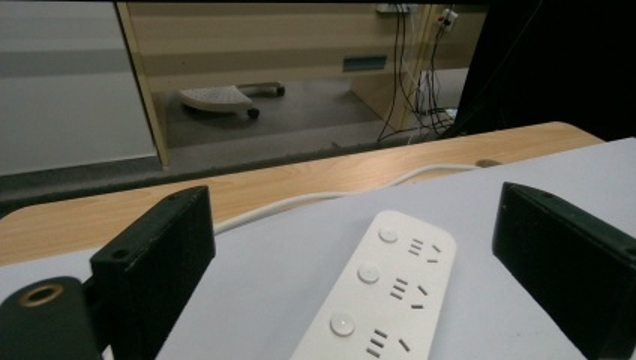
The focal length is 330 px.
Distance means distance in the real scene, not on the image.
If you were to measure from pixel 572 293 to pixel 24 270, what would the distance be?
0.329 m

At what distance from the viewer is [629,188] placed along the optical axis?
0.386m

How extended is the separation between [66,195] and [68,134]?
227 millimetres

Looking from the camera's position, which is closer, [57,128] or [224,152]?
[57,128]

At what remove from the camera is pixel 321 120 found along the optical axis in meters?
1.843

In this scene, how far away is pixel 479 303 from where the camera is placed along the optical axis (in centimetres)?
24.7

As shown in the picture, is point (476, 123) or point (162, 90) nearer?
point (162, 90)

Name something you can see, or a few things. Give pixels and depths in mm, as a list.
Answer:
- strip [378,293]: 214 mm

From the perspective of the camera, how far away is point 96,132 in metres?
1.208

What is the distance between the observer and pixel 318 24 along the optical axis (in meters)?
1.306

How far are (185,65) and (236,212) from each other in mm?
1090

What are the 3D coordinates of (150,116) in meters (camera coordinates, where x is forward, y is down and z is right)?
(1.245, -0.244, -0.640)

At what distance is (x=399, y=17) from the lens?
1.391 m

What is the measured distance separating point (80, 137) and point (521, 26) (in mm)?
1677

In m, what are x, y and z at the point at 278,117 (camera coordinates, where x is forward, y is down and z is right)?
(1.832, -0.348, -0.217)

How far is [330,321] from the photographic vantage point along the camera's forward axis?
7.64 inches

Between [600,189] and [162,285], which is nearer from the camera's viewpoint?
[162,285]

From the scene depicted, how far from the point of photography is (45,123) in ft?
3.724
